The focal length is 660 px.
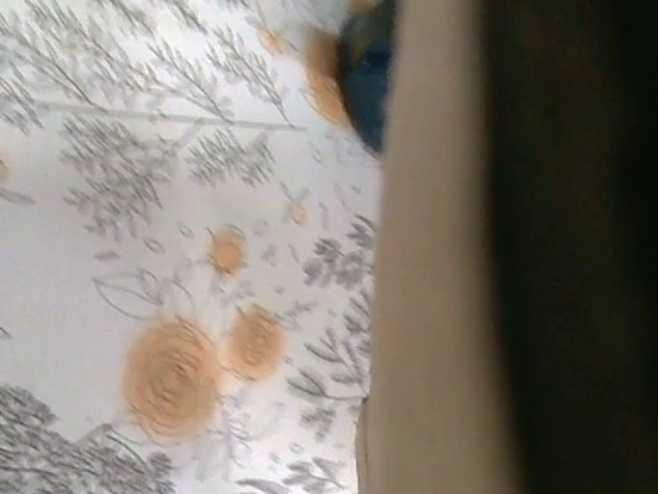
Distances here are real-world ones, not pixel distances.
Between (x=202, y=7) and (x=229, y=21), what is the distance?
1.4 cm

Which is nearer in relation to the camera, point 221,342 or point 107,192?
point 107,192

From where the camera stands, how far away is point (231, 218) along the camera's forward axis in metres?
0.266

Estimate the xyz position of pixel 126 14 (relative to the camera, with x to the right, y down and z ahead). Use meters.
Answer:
(-0.070, -0.081, 0.242)

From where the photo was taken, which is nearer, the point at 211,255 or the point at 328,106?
the point at 211,255

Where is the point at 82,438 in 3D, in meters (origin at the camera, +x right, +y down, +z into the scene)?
(-0.075, 0.059, 0.204)

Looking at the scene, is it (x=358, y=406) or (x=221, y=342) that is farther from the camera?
(x=358, y=406)

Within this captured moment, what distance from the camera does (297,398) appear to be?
281mm

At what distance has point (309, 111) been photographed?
1.039 ft

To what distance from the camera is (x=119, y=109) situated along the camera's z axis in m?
0.233

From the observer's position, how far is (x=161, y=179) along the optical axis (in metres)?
0.243

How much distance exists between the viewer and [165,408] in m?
0.229

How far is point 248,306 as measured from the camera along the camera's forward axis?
0.875 ft

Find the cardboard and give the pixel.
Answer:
(445, 306)

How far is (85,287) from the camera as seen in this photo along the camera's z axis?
0.213 m

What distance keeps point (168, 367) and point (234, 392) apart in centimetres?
3.3

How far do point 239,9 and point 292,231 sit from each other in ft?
0.314

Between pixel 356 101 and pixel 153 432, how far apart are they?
188 millimetres
